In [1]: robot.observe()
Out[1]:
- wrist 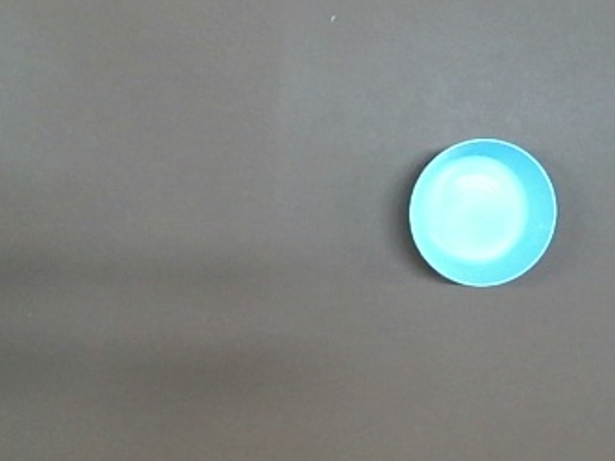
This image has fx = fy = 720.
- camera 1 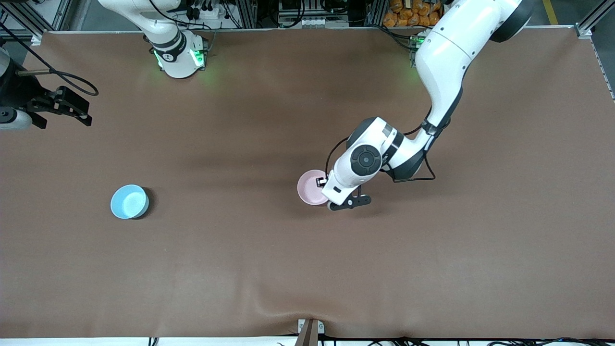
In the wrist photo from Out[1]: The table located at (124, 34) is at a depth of sixty-two centimetres.
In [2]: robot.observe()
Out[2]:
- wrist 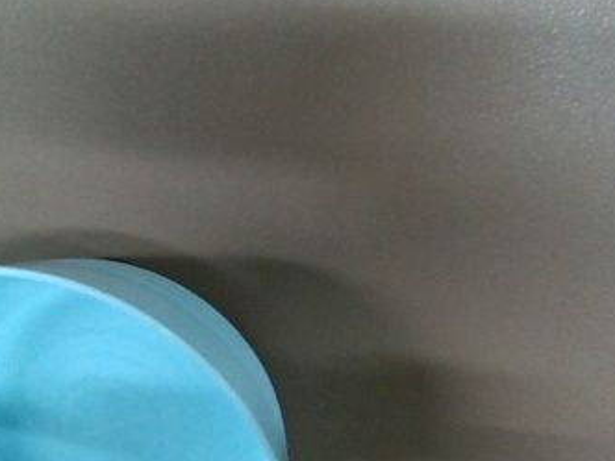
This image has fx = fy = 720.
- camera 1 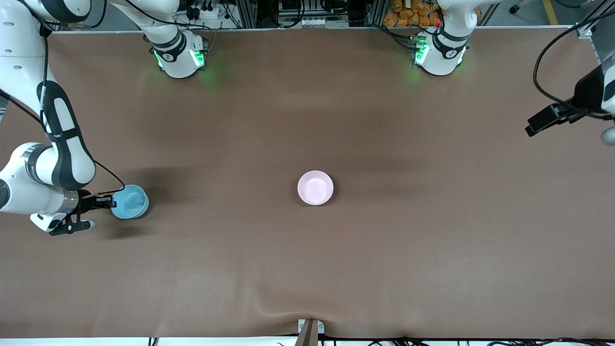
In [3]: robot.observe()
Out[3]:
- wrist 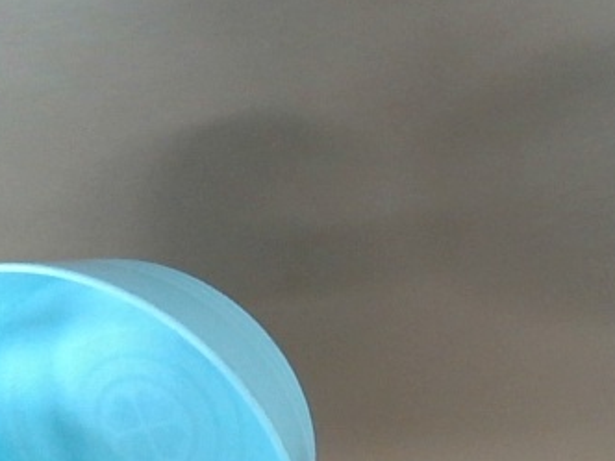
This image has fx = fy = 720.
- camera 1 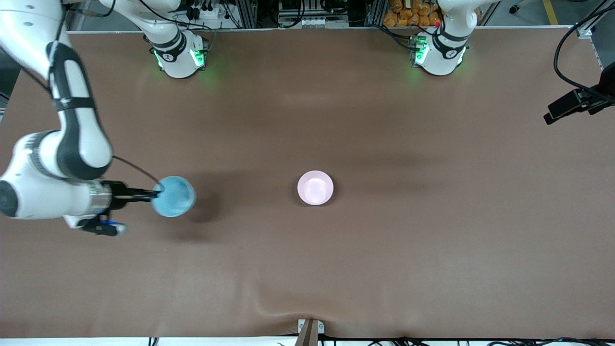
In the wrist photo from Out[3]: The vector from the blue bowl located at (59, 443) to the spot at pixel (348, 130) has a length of eighteen centimetres.
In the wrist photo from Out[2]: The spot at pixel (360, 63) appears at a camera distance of seventeen centimetres.
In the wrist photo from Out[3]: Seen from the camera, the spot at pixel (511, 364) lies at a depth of thirty-five centimetres.
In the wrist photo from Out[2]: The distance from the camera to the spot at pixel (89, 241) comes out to twenty centimetres.
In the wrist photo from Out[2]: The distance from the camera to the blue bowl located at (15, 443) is twenty-one centimetres.
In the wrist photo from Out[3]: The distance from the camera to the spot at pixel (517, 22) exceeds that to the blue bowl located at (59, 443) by seven centimetres.
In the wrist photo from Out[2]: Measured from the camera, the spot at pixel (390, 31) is seventeen centimetres away.
